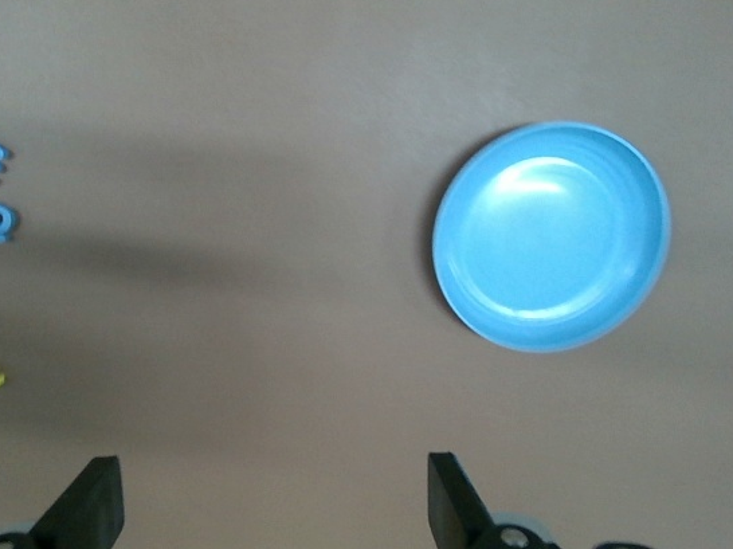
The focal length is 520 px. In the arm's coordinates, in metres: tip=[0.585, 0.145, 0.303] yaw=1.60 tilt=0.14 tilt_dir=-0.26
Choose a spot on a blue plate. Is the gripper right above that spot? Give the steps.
Blue plate: at (553, 222)
Spot straight below the gripper: (308, 252)
Offset right in the picture ~ 0.214 m
Offset up in the picture ~ 0.026 m
Picture right, in the arm's axes = (cos(yaw), sin(yaw)) = (cos(1.60), sin(1.60)) = (-0.029, 1.000)
Picture up, in the arm's axes = (-sin(yaw), cos(yaw)) = (-1.000, -0.029)
Move = offset right * picture right + offset up * picture up = 0.214 * (-0.029, 1.000) + 0.026 * (-1.000, -0.029) = (-0.032, 0.213) m
New position = tip + move = (0.585, 0.145) + (-0.032, 0.213) = (0.553, 0.358) m
Distance to move = sqrt((-0.032)**2 + 0.213**2) = 0.215 m
Lined up (within 0.02 m)? 0.215 >= 0.02, so no
